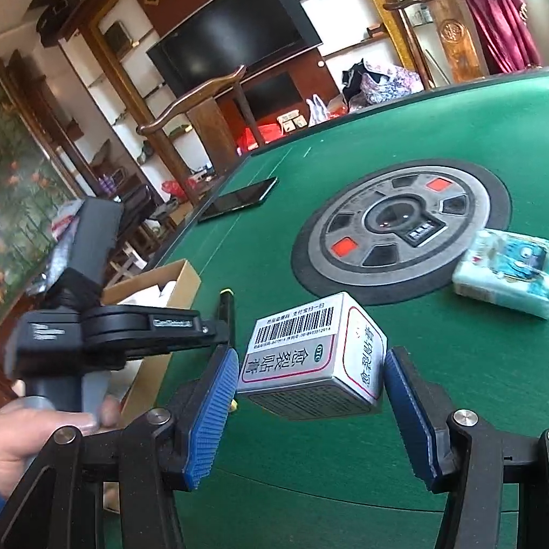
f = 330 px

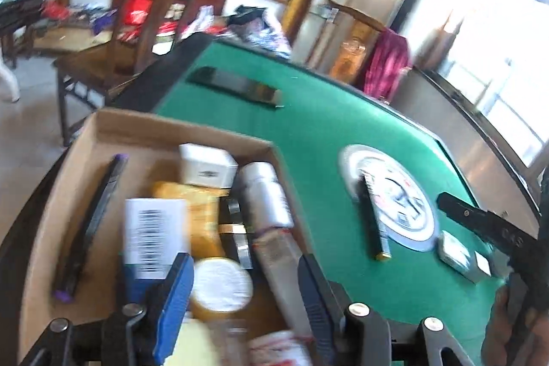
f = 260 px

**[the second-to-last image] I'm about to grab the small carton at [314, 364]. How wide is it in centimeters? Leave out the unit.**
5.3

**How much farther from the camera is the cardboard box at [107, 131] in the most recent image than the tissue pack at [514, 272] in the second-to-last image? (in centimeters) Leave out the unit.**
5.1

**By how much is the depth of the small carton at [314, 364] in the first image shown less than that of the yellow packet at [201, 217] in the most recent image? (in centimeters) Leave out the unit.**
9.0

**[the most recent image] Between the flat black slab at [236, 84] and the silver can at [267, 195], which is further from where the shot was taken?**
flat black slab

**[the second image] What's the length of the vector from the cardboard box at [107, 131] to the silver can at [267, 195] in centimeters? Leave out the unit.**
16.8

